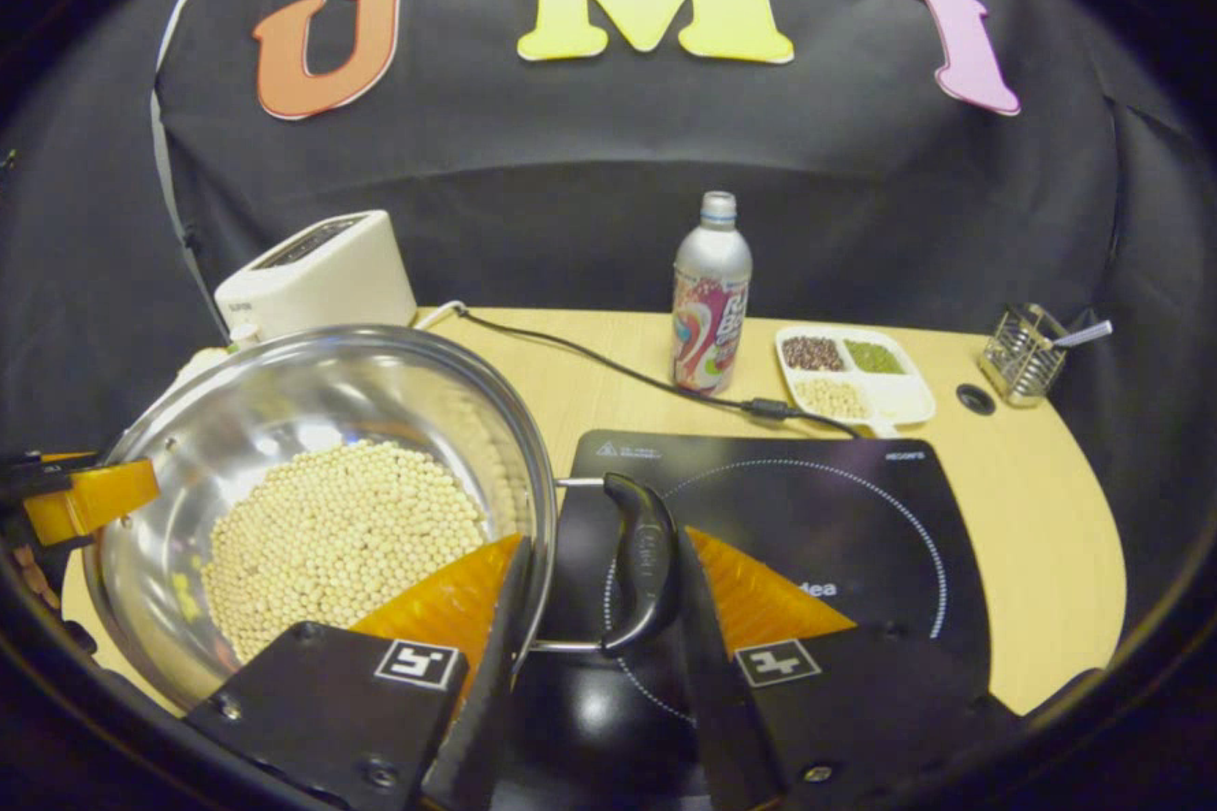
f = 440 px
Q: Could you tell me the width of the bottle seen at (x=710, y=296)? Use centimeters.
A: Roughly 6.5 cm.
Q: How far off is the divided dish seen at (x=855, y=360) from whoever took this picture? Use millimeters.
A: Maybe 415 mm.
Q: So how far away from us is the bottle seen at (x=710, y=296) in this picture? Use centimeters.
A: About 34.4 cm from the camera.
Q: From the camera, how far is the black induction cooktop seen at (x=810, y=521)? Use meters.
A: I'd say 0.225 m.
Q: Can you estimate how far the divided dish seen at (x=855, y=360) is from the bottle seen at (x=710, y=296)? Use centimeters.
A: They're about 20.9 cm apart.
